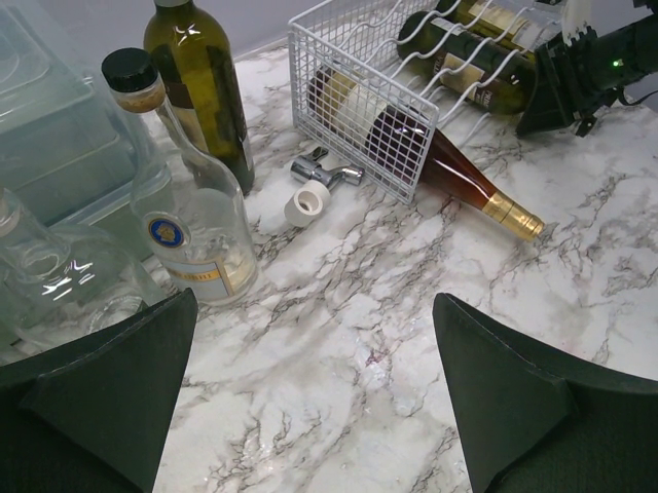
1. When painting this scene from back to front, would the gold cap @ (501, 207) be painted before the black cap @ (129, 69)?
yes
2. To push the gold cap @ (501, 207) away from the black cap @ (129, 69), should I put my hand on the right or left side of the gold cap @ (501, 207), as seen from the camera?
left
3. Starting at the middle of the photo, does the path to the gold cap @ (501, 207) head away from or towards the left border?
away from
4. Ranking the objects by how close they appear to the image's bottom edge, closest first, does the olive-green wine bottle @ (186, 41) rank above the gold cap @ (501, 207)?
no
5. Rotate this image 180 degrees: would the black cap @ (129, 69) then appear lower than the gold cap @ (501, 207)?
yes
